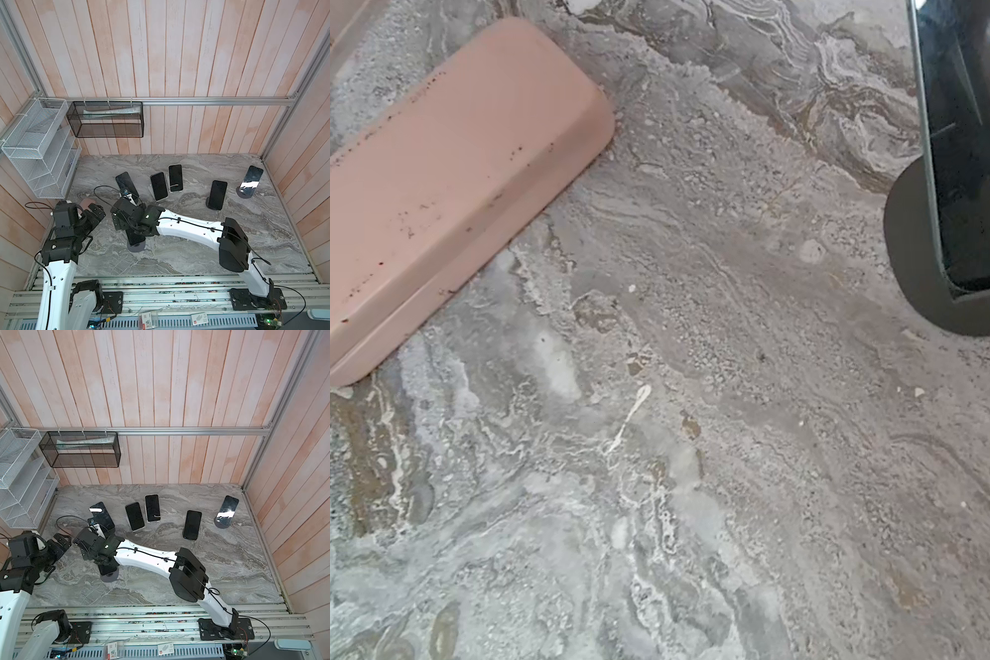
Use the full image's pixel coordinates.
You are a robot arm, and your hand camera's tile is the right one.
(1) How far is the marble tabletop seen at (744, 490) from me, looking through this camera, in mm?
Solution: Roughly 248 millimetres from the viewpoint.
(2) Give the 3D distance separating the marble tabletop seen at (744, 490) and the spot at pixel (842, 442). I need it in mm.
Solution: Looks like 40 millimetres.
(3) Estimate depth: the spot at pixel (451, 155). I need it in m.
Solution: Around 0.305 metres.
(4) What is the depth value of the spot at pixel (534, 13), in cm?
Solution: Depth: 36.3 centimetres.
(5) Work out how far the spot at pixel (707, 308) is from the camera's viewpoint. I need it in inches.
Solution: Maybe 10.9 inches.
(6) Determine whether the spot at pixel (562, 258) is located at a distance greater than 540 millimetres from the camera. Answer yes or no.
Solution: No
